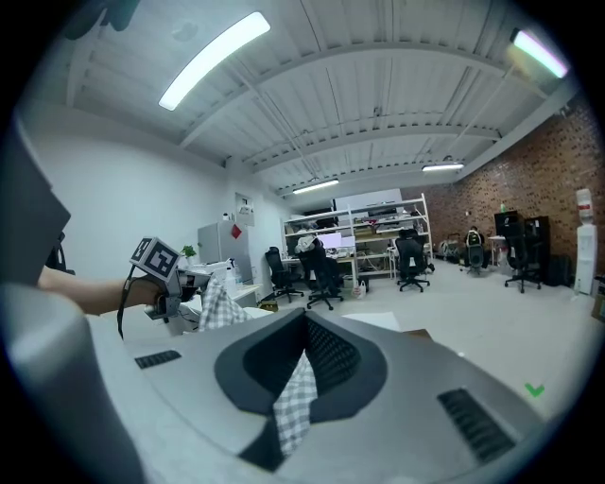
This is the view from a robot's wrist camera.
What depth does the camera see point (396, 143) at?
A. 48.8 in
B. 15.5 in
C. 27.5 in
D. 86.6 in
D. 86.6 in
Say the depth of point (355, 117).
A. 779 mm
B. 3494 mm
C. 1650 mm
C. 1650 mm
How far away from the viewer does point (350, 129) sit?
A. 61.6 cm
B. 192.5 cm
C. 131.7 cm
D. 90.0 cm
B. 192.5 cm
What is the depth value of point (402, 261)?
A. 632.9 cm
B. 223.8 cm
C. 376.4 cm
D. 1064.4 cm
B. 223.8 cm
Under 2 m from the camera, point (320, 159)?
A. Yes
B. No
B. No
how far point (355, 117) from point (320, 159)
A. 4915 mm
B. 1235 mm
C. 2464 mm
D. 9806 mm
B. 1235 mm
